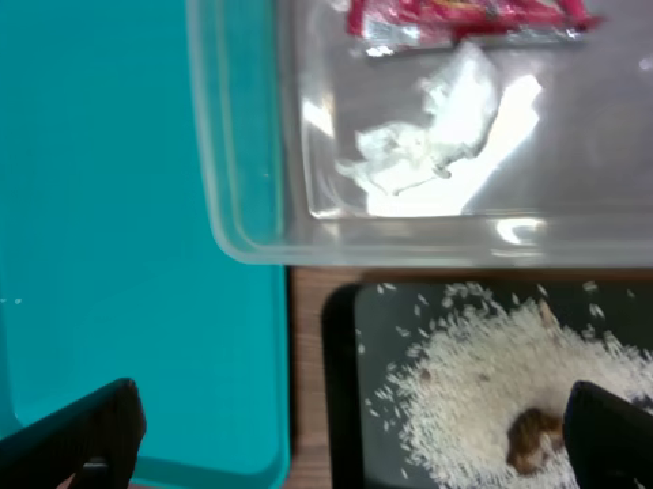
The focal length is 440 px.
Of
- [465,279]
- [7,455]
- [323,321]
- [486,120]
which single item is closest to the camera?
[7,455]

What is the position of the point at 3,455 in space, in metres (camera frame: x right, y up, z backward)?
(-0.045, -0.030, -0.064)

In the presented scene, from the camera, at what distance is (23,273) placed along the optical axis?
0.404 m

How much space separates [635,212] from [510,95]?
9.8 cm

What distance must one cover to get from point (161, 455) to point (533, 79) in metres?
0.400

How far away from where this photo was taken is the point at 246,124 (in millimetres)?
281

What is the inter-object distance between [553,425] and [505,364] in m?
0.043

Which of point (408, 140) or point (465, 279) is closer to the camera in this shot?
point (408, 140)

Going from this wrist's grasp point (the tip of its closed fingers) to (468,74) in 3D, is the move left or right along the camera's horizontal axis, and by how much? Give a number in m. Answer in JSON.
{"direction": "right", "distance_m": 0.069}

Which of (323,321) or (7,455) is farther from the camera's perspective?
(323,321)

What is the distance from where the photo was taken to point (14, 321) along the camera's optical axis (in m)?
0.415

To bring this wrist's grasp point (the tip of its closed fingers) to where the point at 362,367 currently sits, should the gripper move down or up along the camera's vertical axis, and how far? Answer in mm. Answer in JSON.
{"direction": "down", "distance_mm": 52}

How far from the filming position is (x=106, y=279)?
1.230ft

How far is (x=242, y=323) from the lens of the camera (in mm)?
338

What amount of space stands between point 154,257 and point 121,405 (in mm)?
285

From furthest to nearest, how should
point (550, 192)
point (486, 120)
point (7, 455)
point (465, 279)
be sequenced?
point (465, 279) → point (550, 192) → point (486, 120) → point (7, 455)

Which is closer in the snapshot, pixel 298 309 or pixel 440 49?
pixel 440 49

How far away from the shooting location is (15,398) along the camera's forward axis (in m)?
0.426

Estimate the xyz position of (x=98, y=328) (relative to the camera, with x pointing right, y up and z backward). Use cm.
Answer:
(-19.3, -7.1, -38.4)

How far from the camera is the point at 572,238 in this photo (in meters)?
0.253

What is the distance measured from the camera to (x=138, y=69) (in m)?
0.342

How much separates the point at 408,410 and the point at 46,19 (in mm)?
413

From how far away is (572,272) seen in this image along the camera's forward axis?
0.256 metres

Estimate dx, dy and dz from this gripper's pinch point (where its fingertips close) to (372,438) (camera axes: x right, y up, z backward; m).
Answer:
(0.028, -0.104, -0.218)

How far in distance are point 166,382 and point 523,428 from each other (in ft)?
0.890

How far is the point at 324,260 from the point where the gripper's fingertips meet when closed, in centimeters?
11.2

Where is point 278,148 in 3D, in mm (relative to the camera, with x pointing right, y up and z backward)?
(-32, 66, -304)
